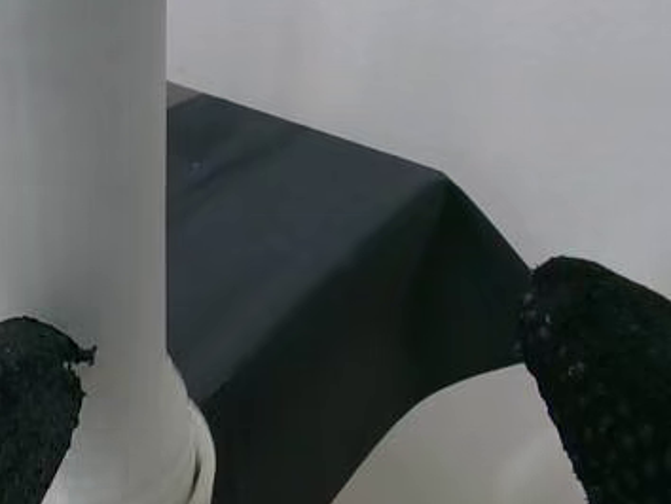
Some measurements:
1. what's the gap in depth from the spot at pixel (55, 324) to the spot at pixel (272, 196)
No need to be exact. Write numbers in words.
twenty-nine centimetres
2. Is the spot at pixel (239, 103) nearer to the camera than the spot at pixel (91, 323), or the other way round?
the spot at pixel (91, 323)
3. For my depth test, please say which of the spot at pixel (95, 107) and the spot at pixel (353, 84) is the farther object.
the spot at pixel (353, 84)
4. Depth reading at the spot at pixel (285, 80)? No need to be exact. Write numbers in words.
fifty centimetres
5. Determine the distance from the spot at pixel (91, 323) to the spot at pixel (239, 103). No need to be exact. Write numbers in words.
forty-three centimetres
